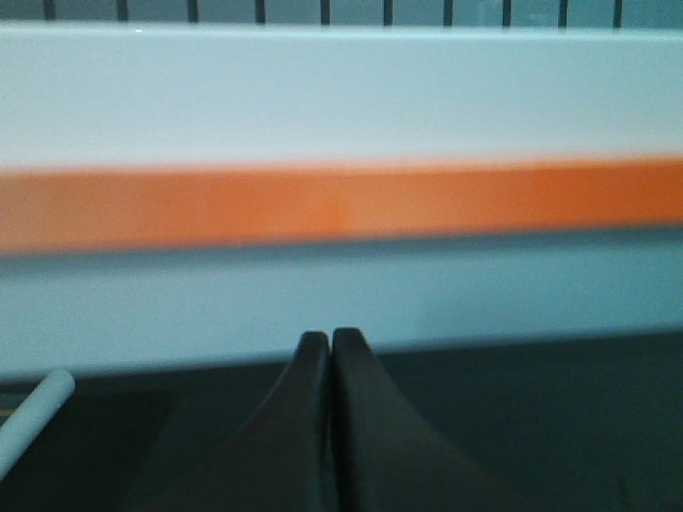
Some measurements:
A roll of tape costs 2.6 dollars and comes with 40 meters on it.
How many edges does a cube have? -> A cube has 12 edges.
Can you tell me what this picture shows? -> It shows a close, slightly blurry view of a pale surface crossed by an orange band, with dark bars above, a dark area below, two dark gripper fingers in front and a white tube at the left.
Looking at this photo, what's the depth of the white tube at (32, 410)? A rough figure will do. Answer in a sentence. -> The estimated depth of the white tube at (32, 410) from the camera is 56 centimetres.
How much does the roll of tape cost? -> The roll of tape costs 2.6 dollars.
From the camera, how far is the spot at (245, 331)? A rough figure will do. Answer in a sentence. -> In this image, the depth of the spot at (245, 331) is roughly 56 centimetres.
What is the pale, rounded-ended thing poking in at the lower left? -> It looks like a white tube or rod.
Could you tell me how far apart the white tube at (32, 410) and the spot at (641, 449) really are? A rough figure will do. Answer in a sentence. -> A straight line from the white tube at (32, 410) to the spot at (641, 449) would be 63 centimetres long.
